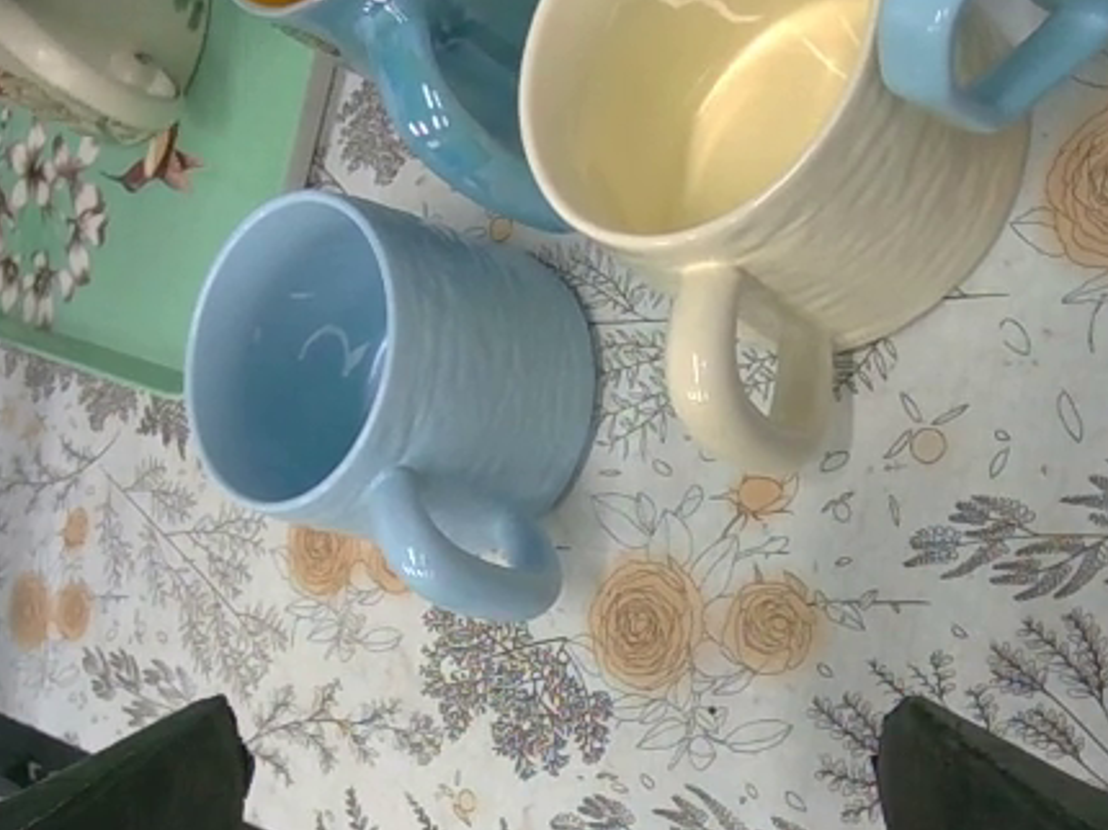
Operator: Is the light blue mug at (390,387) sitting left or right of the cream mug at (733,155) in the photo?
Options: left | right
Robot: left
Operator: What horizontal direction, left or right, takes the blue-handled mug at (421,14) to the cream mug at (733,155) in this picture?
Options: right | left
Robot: right
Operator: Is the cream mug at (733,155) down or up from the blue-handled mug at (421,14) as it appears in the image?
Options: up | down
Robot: down
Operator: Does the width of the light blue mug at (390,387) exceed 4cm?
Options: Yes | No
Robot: Yes
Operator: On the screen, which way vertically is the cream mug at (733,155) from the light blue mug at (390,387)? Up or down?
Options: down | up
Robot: up
